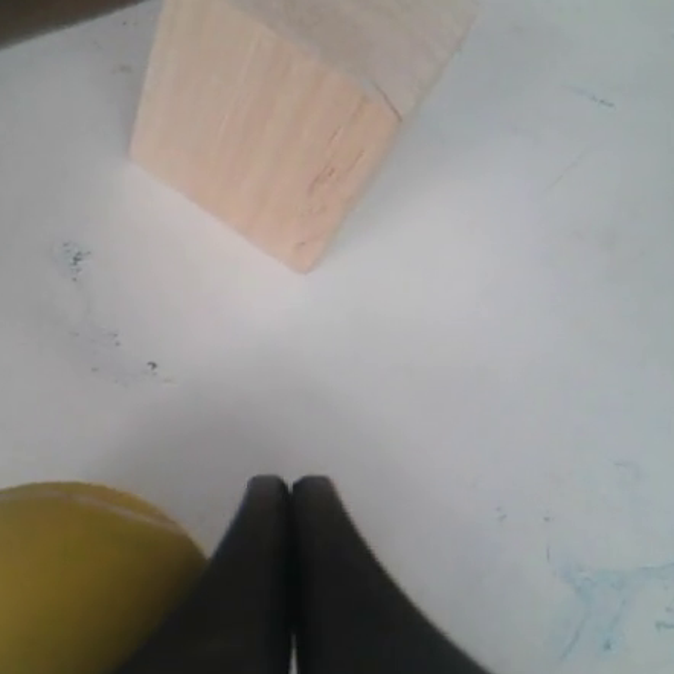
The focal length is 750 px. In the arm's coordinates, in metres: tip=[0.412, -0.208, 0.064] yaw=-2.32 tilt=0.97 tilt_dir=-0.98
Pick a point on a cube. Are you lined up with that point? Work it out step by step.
Cube: pixel (281, 124)
Going straight down, the gripper lands at: (219, 596)
Error right in the picture ≈ -0.001 m
Error up in the picture ≈ 0.099 m
Picture right, in the arm's axes = (cos(yaw), sin(yaw)) = (cos(-2.32), sin(-2.32)) = (-0.681, -0.732)
Picture up, in the arm's axes = (-sin(yaw), cos(yaw)) = (0.732, -0.681)
Move = error right * picture right + error up * picture up = -0.001 * (-0.681, -0.732) + 0.099 * (0.732, -0.681) = (0.073, -0.067) m
Goal = tip + move = (0.412, -0.208) + (0.073, -0.067) = (0.485, -0.275) m
Length of the move = sqrt(0.073^2 + (-0.067)^2) = 0.099 m
Lined up (within 0.02 m)? 0.099 >= 0.02, so no
